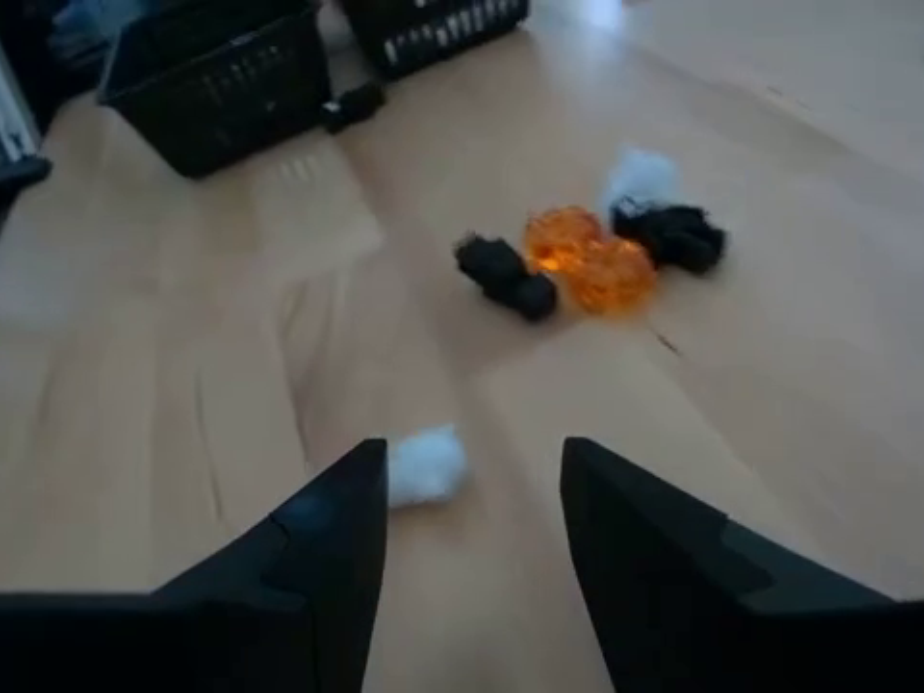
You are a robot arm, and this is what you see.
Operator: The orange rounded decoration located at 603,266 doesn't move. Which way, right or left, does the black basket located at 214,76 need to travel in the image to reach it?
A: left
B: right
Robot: B
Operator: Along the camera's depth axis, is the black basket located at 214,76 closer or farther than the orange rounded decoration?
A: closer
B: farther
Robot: B
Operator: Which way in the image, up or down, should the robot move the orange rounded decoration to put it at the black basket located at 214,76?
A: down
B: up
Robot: B
